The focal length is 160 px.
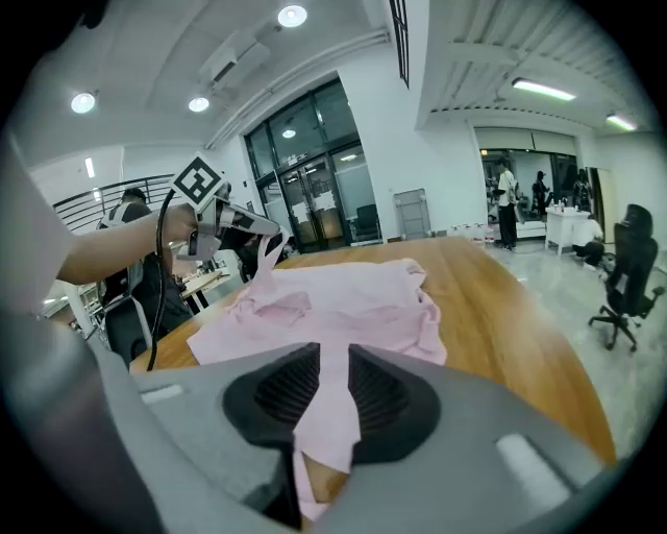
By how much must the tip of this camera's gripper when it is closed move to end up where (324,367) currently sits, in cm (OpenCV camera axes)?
(-0.7, 8.8, 9.3)

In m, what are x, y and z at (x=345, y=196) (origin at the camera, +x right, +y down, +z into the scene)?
(0.275, -1.817, 3.831)

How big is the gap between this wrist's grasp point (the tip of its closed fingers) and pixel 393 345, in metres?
0.142

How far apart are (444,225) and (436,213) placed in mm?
324

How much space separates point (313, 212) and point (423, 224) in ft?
9.361

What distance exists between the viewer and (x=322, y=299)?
0.322m

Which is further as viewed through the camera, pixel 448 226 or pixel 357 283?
pixel 448 226

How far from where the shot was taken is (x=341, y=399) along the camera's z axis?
149mm

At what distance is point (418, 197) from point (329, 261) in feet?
10.122

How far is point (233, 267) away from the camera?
5.312m

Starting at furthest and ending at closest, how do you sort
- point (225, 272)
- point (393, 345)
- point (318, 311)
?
1. point (225, 272)
2. point (318, 311)
3. point (393, 345)

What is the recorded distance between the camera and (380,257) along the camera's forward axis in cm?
59.5

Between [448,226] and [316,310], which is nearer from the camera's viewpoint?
[316,310]

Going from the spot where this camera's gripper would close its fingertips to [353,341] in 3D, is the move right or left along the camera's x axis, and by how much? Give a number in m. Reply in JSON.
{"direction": "right", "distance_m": 0.037}

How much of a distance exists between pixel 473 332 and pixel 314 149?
4591 millimetres

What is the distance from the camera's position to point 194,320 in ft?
1.482

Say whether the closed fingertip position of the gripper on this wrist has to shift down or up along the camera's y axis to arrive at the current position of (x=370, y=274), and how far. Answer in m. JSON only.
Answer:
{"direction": "up", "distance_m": 0.036}

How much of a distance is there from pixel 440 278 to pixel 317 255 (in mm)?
669

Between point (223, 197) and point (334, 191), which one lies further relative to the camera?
point (334, 191)

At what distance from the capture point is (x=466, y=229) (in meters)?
2.637

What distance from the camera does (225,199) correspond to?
0.673 feet

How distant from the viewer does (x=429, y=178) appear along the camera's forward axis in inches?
104.96

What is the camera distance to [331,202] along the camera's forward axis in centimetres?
396.6

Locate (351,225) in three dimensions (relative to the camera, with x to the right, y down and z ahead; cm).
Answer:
(44.7, -109.7, 406.1)

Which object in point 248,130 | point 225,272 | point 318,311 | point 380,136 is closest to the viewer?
point 318,311

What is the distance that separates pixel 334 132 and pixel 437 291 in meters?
4.536

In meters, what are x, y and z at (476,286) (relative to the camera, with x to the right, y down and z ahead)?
(0.305, 0.041, 0.269)
